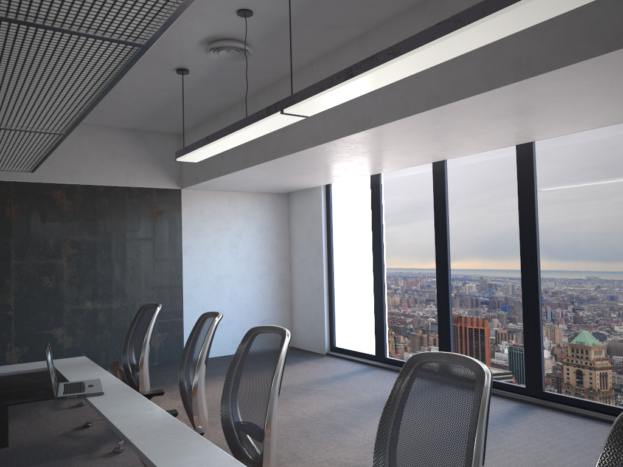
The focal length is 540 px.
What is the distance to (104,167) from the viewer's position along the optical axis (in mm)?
7430

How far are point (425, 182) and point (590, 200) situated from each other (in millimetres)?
2062

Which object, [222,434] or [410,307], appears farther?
[410,307]

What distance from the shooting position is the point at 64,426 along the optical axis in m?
2.53

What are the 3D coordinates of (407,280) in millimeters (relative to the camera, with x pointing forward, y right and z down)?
(6831, 1221, 597)

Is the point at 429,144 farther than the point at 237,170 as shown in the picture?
No

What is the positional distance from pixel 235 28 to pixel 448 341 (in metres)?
4.12

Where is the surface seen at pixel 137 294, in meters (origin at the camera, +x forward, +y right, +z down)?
(7.59, -2.44, 0.86)

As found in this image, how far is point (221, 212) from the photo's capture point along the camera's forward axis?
836 cm

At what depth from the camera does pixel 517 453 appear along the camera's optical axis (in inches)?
159

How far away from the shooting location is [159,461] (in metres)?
2.05

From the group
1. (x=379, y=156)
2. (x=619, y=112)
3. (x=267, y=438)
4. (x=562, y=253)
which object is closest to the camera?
(x=267, y=438)

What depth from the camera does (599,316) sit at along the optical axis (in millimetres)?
4822

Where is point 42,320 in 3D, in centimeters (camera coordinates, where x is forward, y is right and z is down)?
(691, -345, 111)

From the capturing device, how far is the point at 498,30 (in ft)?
7.48

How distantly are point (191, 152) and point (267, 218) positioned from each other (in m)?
4.02

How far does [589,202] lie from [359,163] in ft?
7.82

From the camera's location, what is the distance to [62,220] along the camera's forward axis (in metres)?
7.09

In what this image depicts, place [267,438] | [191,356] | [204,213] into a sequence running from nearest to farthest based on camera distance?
[267,438] < [191,356] < [204,213]

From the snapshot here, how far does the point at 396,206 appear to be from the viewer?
7010mm

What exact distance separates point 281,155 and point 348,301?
9.84 ft

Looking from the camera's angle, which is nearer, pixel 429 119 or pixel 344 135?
pixel 429 119

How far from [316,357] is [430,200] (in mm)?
2970
